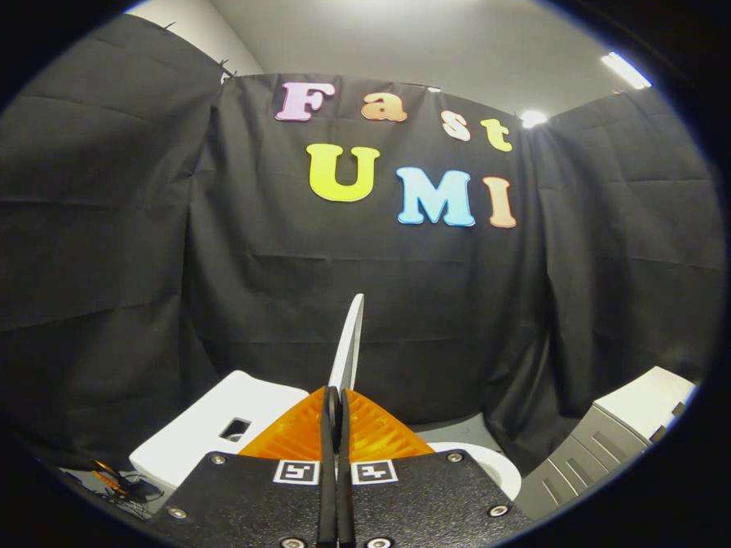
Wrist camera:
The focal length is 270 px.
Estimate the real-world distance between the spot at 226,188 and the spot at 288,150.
About 344 mm
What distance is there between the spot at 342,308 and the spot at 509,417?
About 1081 mm
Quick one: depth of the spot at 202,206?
About 940 mm
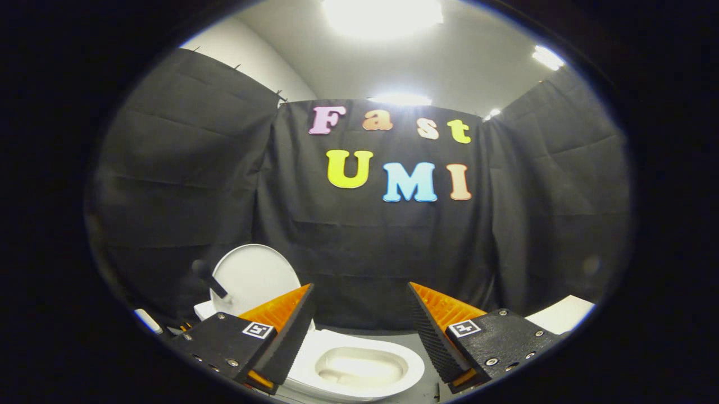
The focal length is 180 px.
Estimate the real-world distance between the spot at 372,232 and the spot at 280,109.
About 1475 mm
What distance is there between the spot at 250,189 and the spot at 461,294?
About 1748 mm
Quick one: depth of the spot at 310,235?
About 1161 mm
